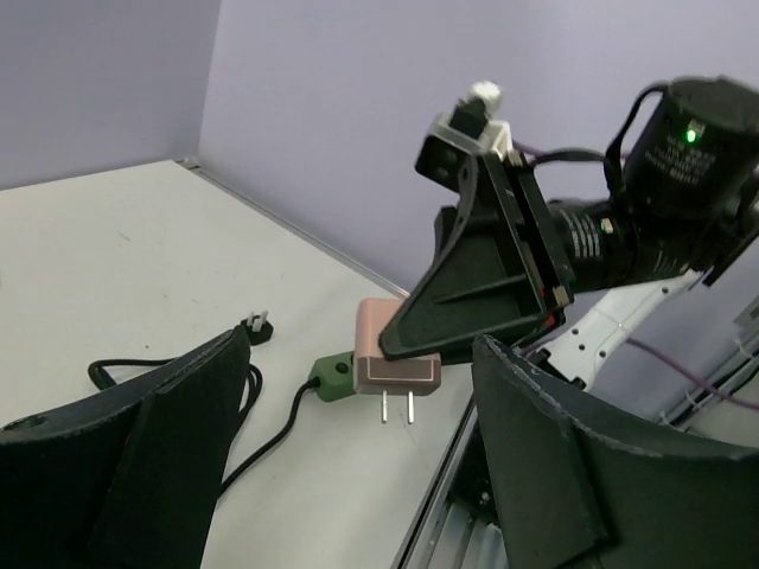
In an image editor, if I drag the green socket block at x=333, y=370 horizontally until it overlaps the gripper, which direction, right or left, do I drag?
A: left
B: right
B

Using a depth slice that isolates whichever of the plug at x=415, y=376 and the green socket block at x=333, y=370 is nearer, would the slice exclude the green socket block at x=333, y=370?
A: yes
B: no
A

